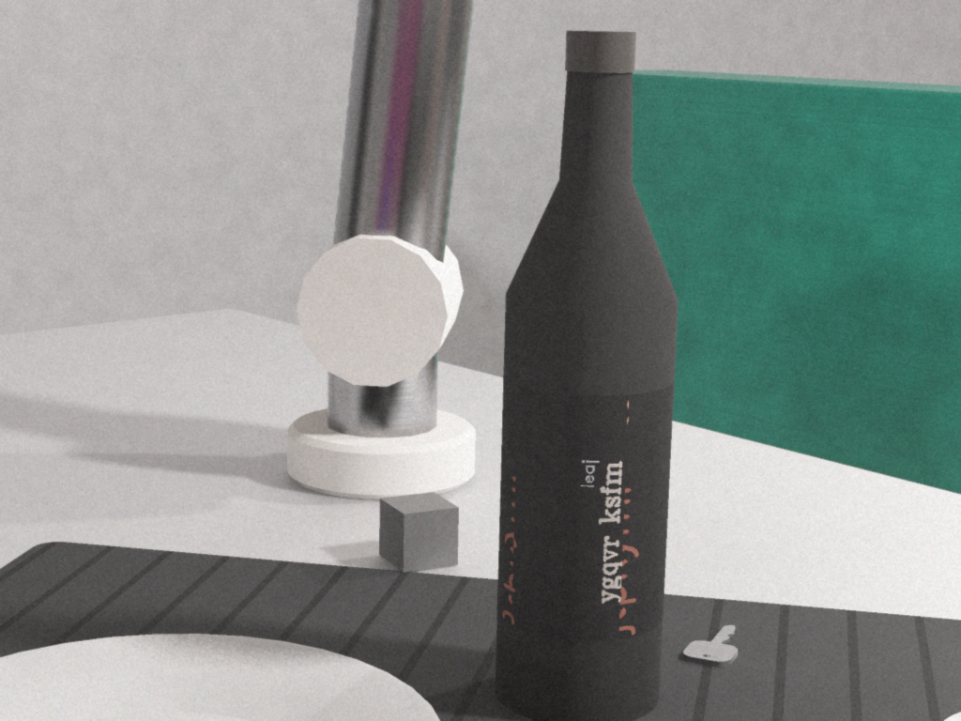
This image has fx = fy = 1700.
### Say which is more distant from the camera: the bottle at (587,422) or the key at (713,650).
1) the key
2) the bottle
1

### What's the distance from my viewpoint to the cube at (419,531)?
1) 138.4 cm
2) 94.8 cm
2

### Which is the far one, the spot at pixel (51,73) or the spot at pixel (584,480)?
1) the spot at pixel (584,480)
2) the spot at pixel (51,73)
2

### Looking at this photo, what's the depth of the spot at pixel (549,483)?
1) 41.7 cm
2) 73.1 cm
2

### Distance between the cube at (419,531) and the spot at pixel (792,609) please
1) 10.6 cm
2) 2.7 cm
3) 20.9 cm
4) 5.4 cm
3

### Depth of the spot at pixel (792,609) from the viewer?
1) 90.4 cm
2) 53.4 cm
1

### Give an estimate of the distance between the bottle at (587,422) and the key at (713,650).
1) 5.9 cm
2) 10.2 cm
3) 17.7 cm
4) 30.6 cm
3

